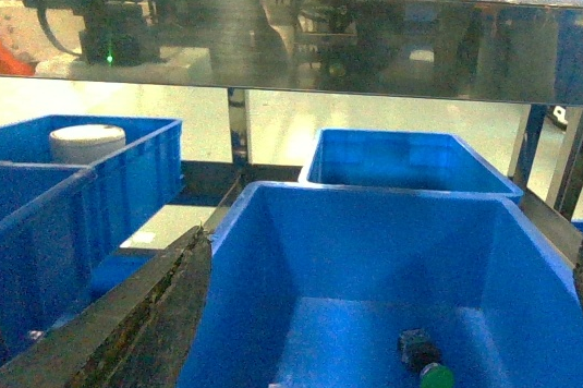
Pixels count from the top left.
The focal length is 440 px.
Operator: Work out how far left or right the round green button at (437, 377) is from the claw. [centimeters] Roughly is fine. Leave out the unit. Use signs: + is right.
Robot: 8
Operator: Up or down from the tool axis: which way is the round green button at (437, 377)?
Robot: down
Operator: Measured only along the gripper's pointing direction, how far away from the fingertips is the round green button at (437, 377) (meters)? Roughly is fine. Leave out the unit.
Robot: 0.20
